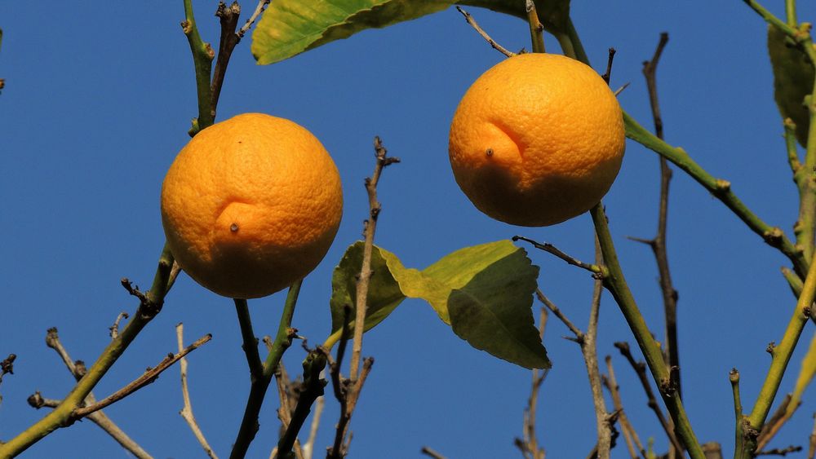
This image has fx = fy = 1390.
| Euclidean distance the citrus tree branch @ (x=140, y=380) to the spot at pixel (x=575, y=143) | 7.0 inches |
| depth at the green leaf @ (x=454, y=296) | 21.5 inches |
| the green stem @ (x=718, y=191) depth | 21.1 inches |
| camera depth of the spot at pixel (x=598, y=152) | 19.0 inches |
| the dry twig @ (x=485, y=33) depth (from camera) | 22.7 inches |
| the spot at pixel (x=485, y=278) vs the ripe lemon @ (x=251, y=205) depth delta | 3.1 inches |
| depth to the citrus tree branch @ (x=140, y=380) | 20.0 inches |
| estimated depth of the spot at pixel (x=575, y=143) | 18.9 inches |
